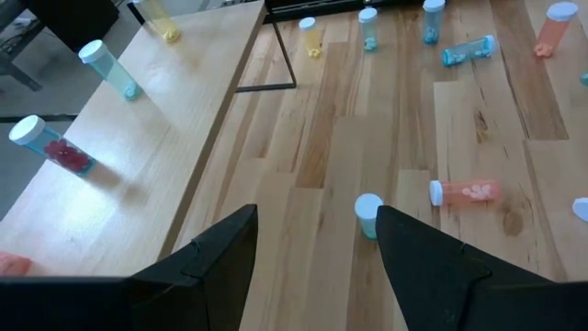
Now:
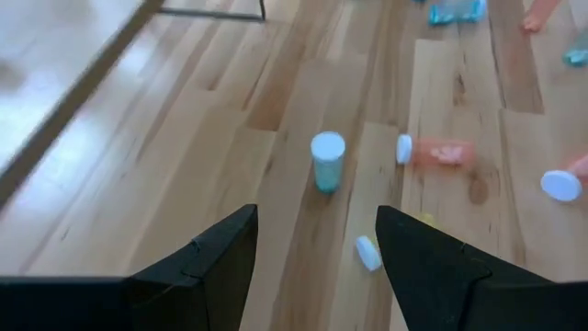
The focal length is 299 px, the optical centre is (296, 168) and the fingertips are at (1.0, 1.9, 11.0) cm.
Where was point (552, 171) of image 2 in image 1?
[583, 198]
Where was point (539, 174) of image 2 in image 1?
[570, 200]
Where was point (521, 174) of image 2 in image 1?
[552, 200]
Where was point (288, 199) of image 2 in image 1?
[342, 248]
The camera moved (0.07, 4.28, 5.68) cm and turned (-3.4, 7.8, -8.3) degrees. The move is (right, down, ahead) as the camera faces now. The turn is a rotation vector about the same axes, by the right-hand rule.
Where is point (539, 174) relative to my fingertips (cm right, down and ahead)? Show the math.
Same point in image 1: (570, 200)
Lens distortion: small
Without the rotation = (570, 200) rotated by (3.4, -7.8, 8.3) degrees = (496, 212)
Disparity in x = 496 - 539 = -43 px
Pixels from centre = 496 - 296 = 200 px
Depth = (focal length * move right - pixels from centre * move ahead) / disparity = (299 * 0.07 - 200 * 5.68) / (-43) = (20.93 - 1136) / (-43) = -1115.07 / (-43) = 25.9 cm
Right of the camera: about 21.4 cm
Down from the camera: about 0.6 cm
From the fingertips = (right, down, depth) - fingertips = (21.4, 0.6, 25.9) - (1.0, 1.9, 11.0) = (20.4, -1.3, 14.9) cm
Would closing now pinch that exact spot? no
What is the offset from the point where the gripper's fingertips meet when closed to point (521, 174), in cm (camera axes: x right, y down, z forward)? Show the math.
Same point in image 1: (552, 200)
Lens distortion: small
Without the rotation = (552, 200) rotated by (3.4, -7.8, 8.3) degrees = (482, 210)
Disparity in x = 482 - 521 = -39 px
Pixels from centre = 482 - 296 = 186 px
Depth = (focal length * move right - pixels from centre * move ahead) / disparity = (299 * 0.07 - 186 * 5.68) / (-39) = (20.93 - 1056.48) / (-39) = -1035.55 / (-39) = 26.6 cm
Right of the camera: about 20.3 cm
Down from the camera: about 0.6 cm
From the fingertips = (right, down, depth) - fingertips = (20.3, 0.6, 26.6) - (1.0, 1.9, 11.0) = (19.3, -1.3, 15.6) cm
Would closing now pinch that exact spot? no
